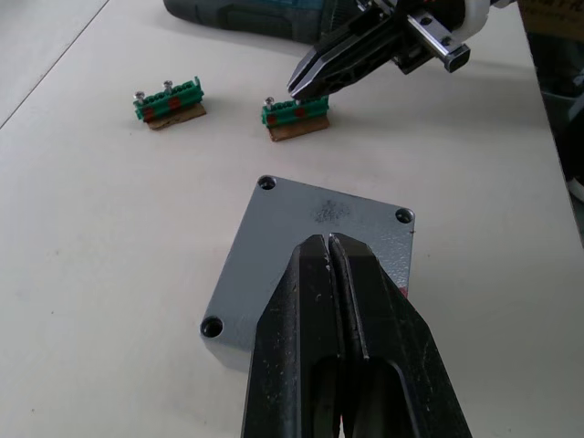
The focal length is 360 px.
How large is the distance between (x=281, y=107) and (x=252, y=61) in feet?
0.252

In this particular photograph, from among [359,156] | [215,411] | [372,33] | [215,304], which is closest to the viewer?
[215,304]

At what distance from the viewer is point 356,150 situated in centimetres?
24.7

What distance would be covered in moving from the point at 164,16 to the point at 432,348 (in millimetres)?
356

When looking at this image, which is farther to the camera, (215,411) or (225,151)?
(225,151)

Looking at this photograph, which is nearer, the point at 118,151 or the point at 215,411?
the point at 215,411

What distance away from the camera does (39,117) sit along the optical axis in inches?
9.98

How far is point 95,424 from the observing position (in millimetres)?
157

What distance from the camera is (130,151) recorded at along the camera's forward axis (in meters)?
0.239

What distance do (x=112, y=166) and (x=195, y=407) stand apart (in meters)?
0.157

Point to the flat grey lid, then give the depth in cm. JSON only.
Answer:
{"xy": [274, 243], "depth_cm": 14.8}

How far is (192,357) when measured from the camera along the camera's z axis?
173 mm

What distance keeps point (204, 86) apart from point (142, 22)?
10.4 cm

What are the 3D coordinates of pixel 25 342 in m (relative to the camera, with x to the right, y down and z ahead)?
(-0.132, 0.061, 0.174)

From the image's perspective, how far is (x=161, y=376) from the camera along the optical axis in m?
0.168

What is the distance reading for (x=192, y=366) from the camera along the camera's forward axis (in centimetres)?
17.1

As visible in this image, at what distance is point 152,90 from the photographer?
10.63 inches

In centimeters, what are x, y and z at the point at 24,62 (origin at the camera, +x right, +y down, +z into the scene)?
(-21.5, -12.4, 28.2)
